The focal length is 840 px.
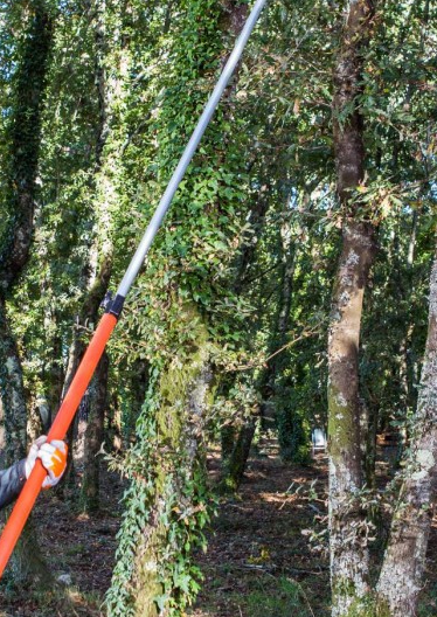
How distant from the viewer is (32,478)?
3945 millimetres

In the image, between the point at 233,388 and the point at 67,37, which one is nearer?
the point at 233,388

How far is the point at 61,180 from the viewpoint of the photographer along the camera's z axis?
66.0 feet

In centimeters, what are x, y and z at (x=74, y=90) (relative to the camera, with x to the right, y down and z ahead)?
(-326, -483, 1944)

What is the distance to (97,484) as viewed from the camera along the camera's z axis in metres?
17.9

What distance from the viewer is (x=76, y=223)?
2037 cm

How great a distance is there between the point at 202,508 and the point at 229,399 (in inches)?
35.0

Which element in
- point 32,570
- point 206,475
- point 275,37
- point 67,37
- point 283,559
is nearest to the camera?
point 206,475

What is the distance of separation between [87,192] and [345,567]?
419 inches

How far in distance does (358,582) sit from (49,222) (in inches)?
544

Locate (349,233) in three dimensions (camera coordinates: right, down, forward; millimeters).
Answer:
(1171, -657, 7898)

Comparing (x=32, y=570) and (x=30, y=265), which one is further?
(x=30, y=265)

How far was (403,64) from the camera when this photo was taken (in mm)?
8212

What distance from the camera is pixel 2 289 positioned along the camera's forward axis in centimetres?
1124

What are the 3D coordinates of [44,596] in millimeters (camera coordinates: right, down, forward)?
(-2265, 3769, 10537)

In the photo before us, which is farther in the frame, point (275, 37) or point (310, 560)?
point (310, 560)

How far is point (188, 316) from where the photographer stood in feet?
21.8

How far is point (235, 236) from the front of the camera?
6.80 meters

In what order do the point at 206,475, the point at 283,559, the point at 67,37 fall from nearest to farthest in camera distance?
1. the point at 206,475
2. the point at 283,559
3. the point at 67,37

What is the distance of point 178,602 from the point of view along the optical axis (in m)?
6.27

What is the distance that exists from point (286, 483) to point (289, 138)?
1625 cm

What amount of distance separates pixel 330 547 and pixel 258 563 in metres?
7.18

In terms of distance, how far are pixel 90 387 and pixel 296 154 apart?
359 inches
